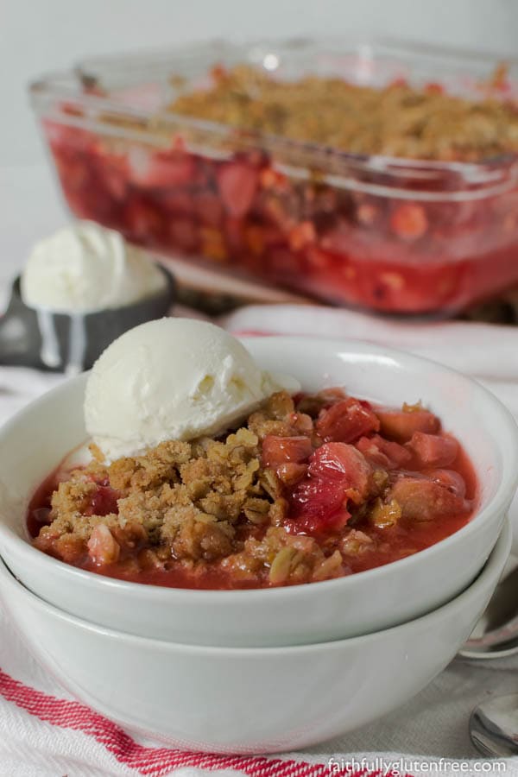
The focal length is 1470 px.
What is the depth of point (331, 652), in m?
0.335
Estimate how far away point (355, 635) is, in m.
0.341
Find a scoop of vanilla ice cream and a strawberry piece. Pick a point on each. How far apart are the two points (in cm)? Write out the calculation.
Scoop of vanilla ice cream: at (173, 387), depth ~ 41.0 cm
Strawberry piece: at (329, 488), depth ~ 37.6 cm
Offset across the image ~ 4.9 cm
Depth offset = 41.0 - 37.6 = 3.4 cm
Total distance = sqrt(offset across the image**2 + depth offset**2) = sqrt(4.9**2 + 3.4**2) = 6.0 cm
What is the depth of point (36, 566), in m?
0.345
